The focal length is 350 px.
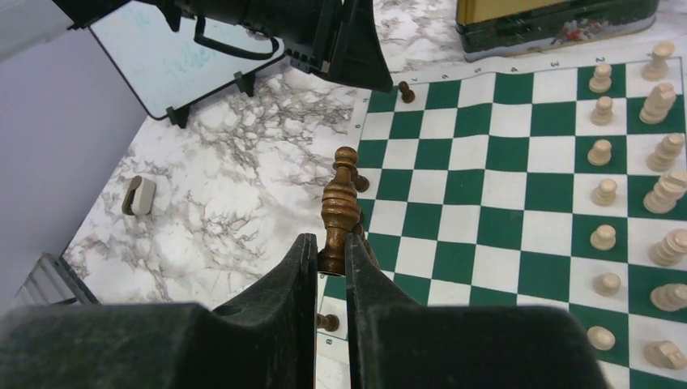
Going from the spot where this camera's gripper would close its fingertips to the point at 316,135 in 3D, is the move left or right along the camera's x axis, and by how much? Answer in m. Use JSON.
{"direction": "left", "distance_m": 0.033}

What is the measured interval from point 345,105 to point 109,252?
0.47m

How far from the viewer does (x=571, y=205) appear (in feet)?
0.97

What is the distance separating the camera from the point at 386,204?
0.38 meters

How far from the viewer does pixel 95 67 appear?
0.65m

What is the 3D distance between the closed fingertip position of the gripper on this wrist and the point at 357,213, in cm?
1.6

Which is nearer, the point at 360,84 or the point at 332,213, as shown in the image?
the point at 332,213

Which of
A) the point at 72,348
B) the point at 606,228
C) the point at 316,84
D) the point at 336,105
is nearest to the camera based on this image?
the point at 72,348

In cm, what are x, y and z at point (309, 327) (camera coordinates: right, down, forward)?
(-1.0, 3.7, 10.0)

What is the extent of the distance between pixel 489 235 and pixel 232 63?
0.45 m

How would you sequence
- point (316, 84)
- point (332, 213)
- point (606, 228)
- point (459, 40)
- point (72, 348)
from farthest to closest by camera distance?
1. point (316, 84)
2. point (459, 40)
3. point (606, 228)
4. point (332, 213)
5. point (72, 348)

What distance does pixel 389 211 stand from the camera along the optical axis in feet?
1.23

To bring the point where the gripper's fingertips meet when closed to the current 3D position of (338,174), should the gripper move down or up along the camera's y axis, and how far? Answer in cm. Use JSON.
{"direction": "up", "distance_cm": 2.9}

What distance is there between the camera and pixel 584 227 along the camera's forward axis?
0.941ft

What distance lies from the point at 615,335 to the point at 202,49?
60.3cm

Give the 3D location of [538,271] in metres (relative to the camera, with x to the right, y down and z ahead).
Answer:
(0.161, 0.063, 0.291)

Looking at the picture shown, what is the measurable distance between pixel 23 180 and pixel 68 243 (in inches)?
5.95

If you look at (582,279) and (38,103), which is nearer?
(582,279)

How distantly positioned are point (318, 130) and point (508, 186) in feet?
0.81

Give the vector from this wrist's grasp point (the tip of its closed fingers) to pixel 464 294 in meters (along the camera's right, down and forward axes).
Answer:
(0.111, 0.068, 0.161)

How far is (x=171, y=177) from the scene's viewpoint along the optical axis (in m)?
0.58

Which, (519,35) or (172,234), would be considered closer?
(519,35)

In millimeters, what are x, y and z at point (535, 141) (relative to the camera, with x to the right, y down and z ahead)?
(179, -52, 330)

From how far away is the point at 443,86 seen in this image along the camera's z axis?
1.312 feet

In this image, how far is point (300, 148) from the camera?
470 millimetres

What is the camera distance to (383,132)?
415 mm

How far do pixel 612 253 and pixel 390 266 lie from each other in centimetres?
18.5
